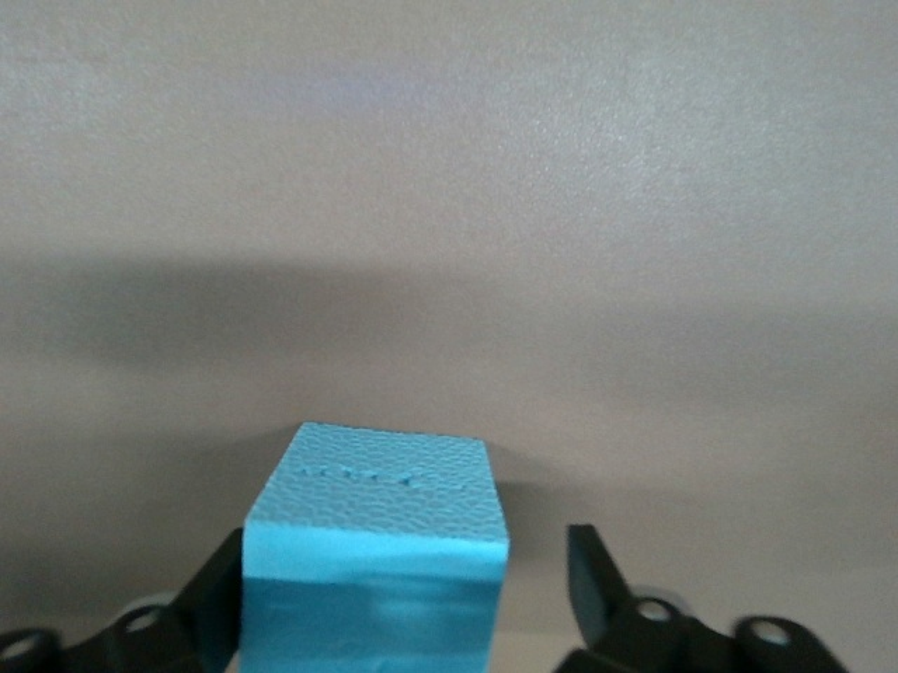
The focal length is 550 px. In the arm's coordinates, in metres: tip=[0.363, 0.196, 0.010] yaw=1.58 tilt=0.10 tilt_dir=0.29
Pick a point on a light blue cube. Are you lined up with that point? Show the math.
Light blue cube: at (371, 539)
Spot straight below the gripper: (416, 536)
Gap right in the picture ≈ -0.008 m
Gap up in the picture ≈ 0.025 m
Picture right, in the arm's axes = (cos(yaw), sin(yaw)) = (cos(1.58), sin(1.58)) = (-0.009, 1.000)
Picture up, in the arm's axes = (-sin(yaw), cos(yaw)) = (-1.000, -0.009)
Move = gap right * picture right + gap up * picture up = -0.008 * (-0.009, 1.000) + 0.025 * (-1.000, -0.009) = (-0.025, -0.008) m
Goal = tip + move = (0.363, 0.196) + (-0.025, -0.008) = (0.338, 0.188) m
Length of the move = sqrt((-0.025)^2 + (-0.008)^2) = 0.026 m
Lined up (within 0.02 m)? 0.026 >= 0.02, so no
